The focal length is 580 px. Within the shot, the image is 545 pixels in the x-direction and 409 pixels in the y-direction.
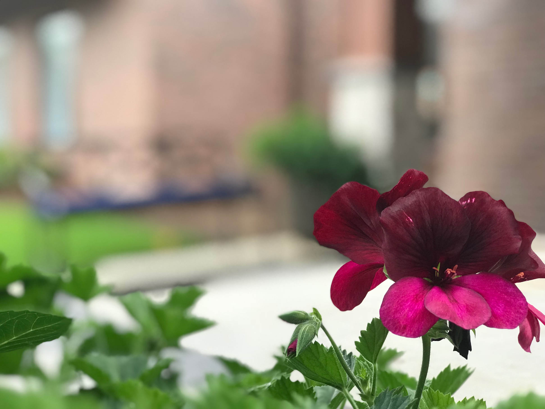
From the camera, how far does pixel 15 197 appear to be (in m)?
7.11

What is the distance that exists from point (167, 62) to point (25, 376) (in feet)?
18.0

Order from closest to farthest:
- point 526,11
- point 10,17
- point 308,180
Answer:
point 526,11 < point 308,180 < point 10,17

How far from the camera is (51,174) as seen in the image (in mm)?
6426

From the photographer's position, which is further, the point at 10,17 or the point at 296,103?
the point at 10,17

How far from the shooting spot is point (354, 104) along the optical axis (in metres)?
5.17

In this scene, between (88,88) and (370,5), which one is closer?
(370,5)

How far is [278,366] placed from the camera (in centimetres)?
29

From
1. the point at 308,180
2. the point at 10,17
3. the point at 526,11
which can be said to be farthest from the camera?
the point at 10,17

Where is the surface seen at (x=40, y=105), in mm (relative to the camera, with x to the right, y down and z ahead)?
(-2971, -1269, 7418)

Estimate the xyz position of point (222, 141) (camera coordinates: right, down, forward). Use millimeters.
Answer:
(-520, -652, 6016)

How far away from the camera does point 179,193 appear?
559 cm

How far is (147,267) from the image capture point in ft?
13.1

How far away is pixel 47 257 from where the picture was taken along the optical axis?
4.65 meters

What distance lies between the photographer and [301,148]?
407 cm

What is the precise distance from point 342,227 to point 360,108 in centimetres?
499

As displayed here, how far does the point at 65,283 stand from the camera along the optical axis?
0.39 m

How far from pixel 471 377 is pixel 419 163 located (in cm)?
451

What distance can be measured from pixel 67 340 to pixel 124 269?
355 cm

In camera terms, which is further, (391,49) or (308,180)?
(391,49)

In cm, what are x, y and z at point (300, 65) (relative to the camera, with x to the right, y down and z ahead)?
(29, -141, 590)

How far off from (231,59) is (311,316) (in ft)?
19.1

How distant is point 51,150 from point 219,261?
328 centimetres
